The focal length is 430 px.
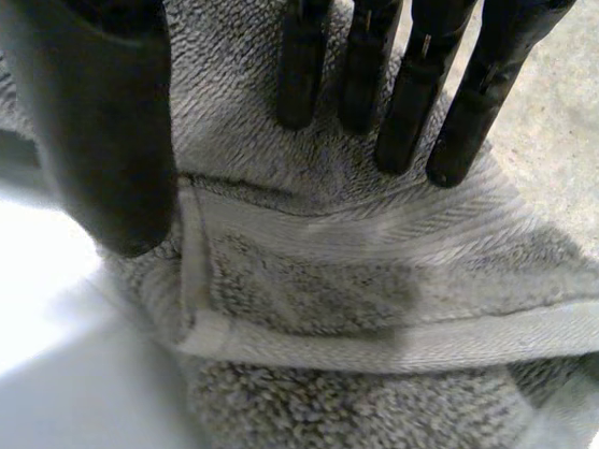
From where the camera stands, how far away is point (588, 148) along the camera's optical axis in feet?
1.69

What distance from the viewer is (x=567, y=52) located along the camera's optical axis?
50.4 centimetres

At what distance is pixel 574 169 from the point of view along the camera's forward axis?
52.6 centimetres

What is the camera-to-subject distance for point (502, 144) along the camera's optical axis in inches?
21.84

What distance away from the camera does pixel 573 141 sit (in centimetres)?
52.0

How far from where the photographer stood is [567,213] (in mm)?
540

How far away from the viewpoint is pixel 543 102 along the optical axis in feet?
1.73

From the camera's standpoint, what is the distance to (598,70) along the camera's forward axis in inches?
19.48

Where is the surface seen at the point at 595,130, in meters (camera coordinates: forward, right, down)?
(0.509, 0.363, -0.115)

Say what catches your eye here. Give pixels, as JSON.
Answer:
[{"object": "towel", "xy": [373, 287]}]
